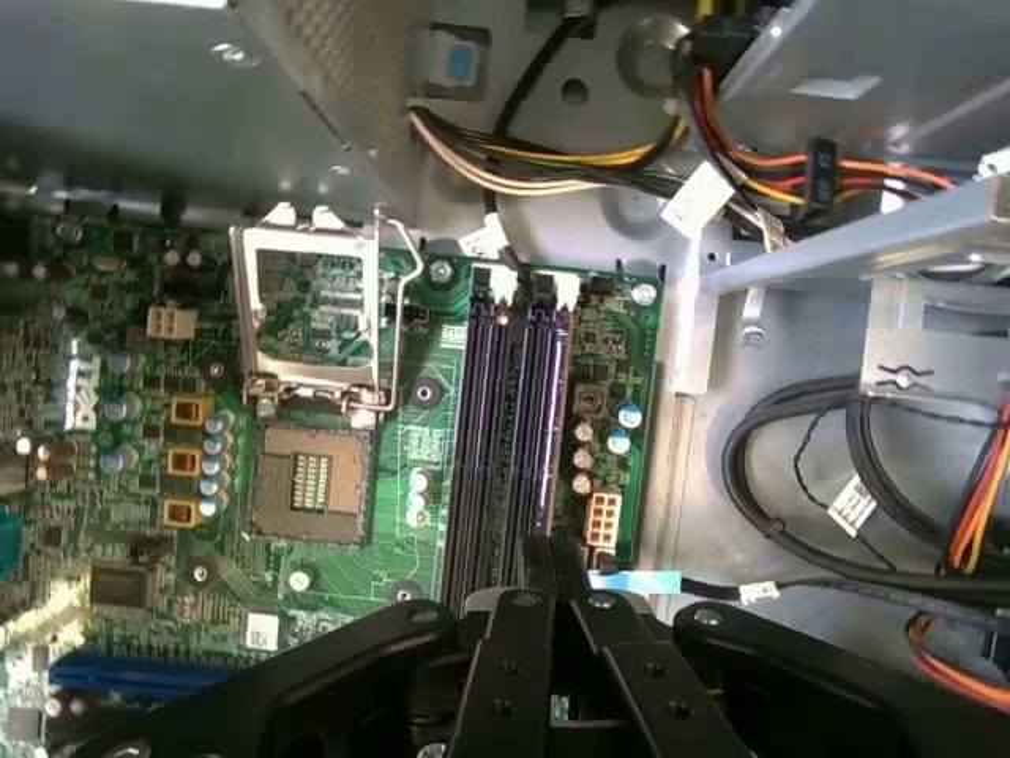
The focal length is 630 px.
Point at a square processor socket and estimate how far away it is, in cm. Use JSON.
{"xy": [317, 476], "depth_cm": 22.4}
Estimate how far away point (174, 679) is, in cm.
22.2
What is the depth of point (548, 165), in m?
0.215
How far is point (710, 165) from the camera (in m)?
0.186
